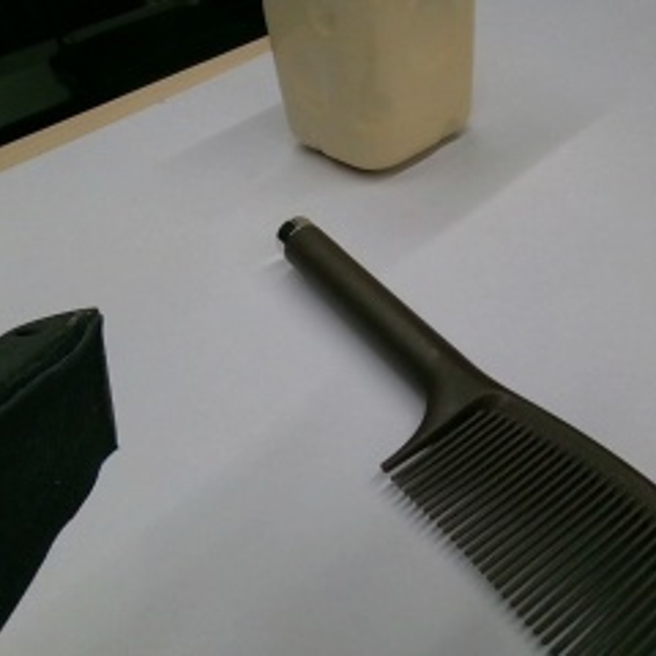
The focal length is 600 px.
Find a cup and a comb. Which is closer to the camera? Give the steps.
Cup: pixel (373, 75), depth ≈ 26.3 cm
Comb: pixel (545, 493), depth ≈ 16.0 cm
Compare the depths: 16.0 < 26.3
Closer: comb
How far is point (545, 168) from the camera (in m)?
0.293
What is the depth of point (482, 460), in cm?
17.0
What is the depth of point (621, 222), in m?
0.254
